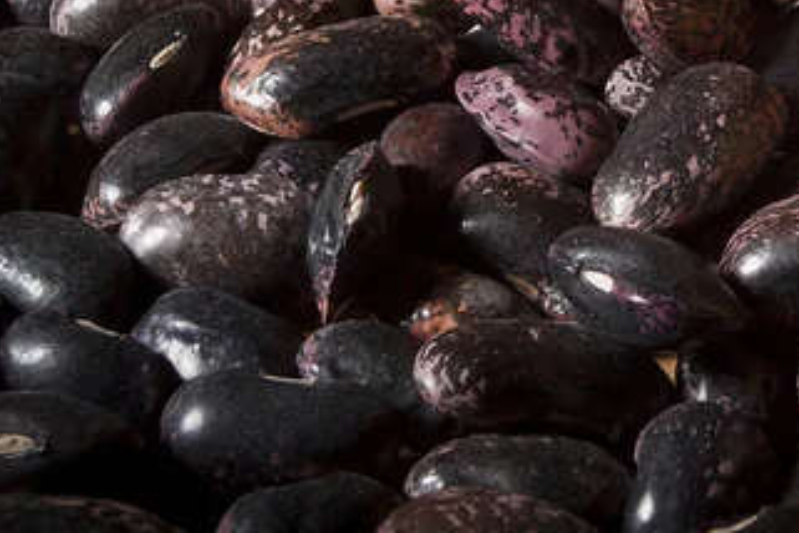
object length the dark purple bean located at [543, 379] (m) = 0.021
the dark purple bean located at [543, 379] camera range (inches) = 7.4
